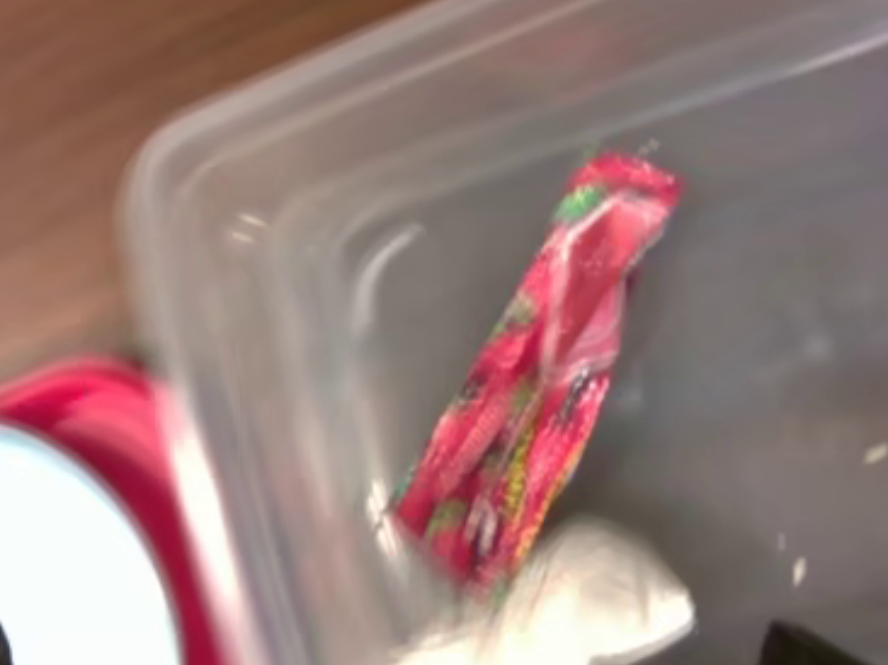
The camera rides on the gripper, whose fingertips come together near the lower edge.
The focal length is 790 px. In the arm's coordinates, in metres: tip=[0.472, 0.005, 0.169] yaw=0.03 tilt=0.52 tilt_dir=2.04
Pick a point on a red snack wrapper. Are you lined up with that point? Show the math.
Red snack wrapper: at (488, 479)
Going straight down, the gripper lands at: (493, 507)
Gap right in the picture ~ -0.002 m
Gap up in the picture ~ 0.007 m
Picture right, in the arm's axes = (cos(yaw), sin(yaw)) = (cos(0.03), sin(0.03)) = (1.000, 0.030)
Picture up, in the arm's axes = (-sin(yaw), cos(yaw)) = (-0.030, 1.000)
Move = gap right * picture right + gap up * picture up = -0.002 * (1.000, 0.030) + 0.007 * (-0.030, 1.000) = (-0.002, 0.007) m
Goal = tip + move = (0.472, 0.005) + (-0.002, 0.007) = (0.470, 0.012) m
Length of the move = sqrt((-0.002)**2 + 0.007**2) = 0.007 m
Lined up (within 0.02 m)? 0.007 < 0.02, so yes
